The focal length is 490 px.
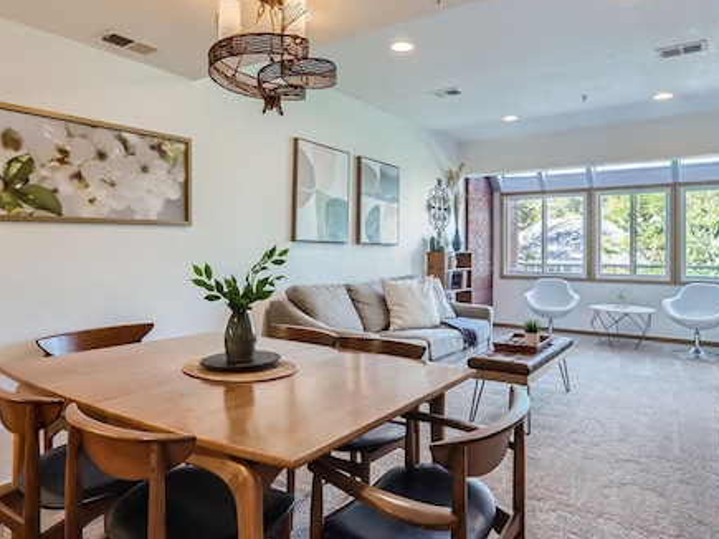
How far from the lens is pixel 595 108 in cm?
496

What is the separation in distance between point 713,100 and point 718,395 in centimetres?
288

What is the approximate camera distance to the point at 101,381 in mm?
1800

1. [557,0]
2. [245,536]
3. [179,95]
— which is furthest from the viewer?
[179,95]

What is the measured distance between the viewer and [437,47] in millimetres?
3476

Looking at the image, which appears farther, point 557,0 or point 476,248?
point 476,248

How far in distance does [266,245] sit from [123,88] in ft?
4.77

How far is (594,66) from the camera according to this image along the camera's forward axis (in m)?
3.79

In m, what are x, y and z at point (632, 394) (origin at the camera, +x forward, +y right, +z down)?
(4.00, 2.29, 1.04)

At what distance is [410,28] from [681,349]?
5.07m

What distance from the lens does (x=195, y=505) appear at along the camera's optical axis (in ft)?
5.04

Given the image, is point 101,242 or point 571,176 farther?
point 571,176

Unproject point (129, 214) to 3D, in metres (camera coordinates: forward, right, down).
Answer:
(3.04, -1.36, -0.33)

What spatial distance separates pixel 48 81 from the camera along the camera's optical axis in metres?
2.70

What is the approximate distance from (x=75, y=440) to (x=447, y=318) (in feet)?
13.3

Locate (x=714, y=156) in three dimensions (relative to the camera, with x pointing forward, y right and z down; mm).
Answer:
(5057, 3876, -1233)

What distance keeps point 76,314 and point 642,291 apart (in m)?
6.45

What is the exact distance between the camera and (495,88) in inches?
172

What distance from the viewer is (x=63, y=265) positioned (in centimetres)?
279

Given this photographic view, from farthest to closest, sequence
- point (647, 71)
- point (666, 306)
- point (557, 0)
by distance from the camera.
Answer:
point (666, 306) → point (647, 71) → point (557, 0)

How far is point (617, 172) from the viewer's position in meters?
6.70

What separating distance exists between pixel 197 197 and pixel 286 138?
3.34 ft

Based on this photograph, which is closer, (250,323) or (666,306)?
(250,323)
